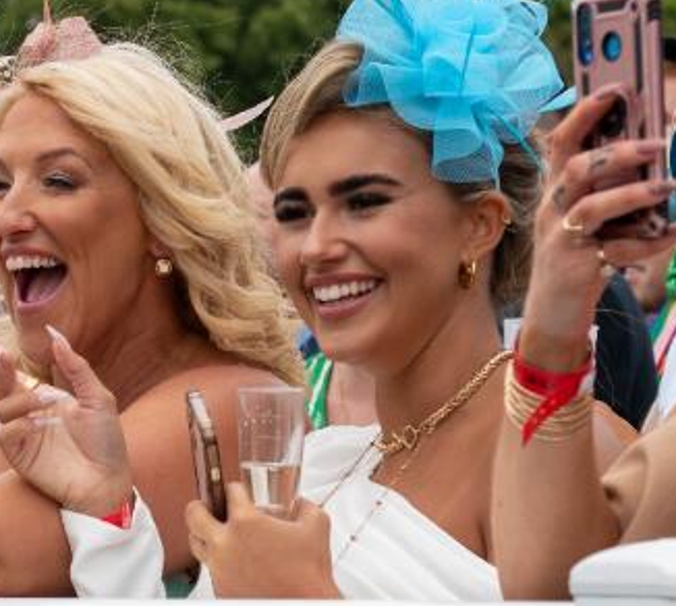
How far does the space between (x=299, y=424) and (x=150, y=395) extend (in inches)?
30.5

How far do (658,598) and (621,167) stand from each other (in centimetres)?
93

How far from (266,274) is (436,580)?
0.81 metres

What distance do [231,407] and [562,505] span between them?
2.87 feet

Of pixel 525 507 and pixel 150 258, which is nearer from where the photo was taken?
pixel 525 507

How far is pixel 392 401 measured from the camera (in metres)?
3.82

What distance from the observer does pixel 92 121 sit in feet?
13.0

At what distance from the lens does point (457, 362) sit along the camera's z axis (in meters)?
3.81

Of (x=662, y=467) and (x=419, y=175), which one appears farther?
(x=419, y=175)

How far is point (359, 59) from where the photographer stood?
3.85 metres

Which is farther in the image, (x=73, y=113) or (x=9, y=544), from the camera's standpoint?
(x=73, y=113)

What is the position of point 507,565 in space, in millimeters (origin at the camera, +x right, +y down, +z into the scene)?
(194, 301, 3079)

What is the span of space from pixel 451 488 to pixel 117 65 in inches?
36.3

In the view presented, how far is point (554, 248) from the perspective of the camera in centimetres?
294

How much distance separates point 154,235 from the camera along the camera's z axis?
3984 millimetres

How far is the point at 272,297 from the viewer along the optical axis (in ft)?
13.4

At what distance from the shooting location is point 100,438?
343 centimetres

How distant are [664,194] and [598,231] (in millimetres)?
104

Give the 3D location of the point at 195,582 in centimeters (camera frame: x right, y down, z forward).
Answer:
(-19, 38, 362)

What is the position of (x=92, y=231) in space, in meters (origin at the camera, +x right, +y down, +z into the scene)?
(-0.36, -0.11, 3.94)

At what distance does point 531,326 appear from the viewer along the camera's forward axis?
302cm
